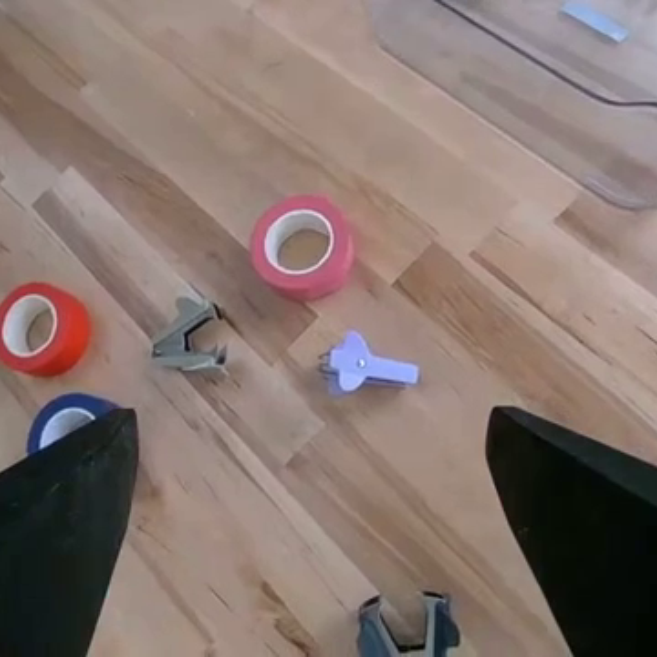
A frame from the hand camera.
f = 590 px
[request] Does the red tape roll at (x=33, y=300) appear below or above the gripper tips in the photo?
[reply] Above.
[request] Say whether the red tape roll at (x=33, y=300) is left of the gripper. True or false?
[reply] True.
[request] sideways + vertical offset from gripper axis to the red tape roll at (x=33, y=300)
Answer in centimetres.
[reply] Left by 17.1 centimetres; down by 6.8 centimetres.
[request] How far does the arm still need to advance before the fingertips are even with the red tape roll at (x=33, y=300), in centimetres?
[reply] 29.1 centimetres.
